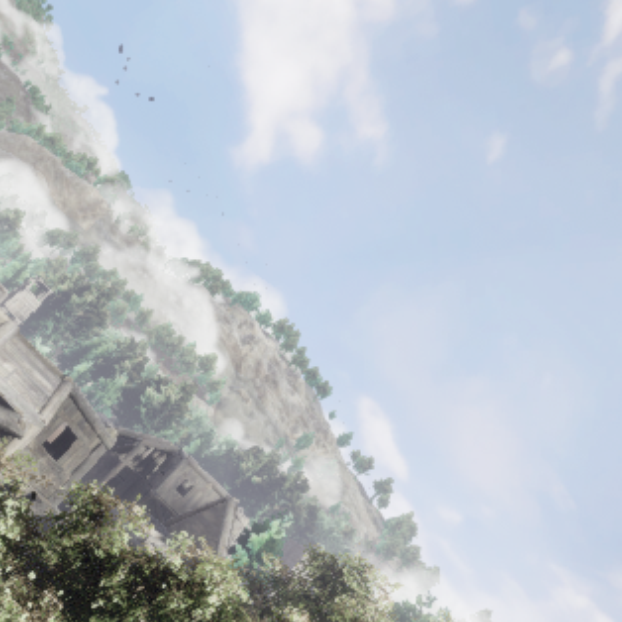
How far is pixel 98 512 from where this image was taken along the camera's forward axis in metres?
9.23

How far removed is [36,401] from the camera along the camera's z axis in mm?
17161

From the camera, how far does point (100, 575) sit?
9.68 metres

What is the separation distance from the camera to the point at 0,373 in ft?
54.6

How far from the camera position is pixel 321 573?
18304 mm

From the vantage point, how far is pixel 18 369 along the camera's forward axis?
17.5m

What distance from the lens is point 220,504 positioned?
28.3 metres

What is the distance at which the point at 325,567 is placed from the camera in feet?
58.4
